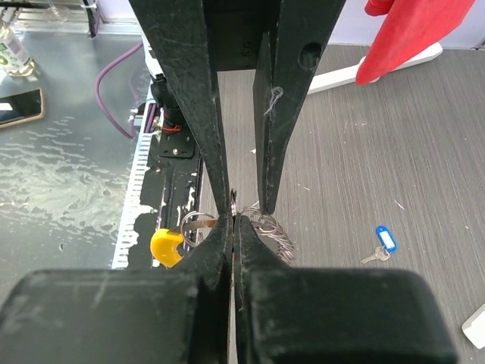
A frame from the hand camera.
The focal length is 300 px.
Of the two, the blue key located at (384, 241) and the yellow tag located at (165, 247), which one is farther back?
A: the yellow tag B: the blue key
B
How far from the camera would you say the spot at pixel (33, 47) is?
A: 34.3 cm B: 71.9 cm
B
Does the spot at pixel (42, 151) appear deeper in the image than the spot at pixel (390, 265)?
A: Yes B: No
A
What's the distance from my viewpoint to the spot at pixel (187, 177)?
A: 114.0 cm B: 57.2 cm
B
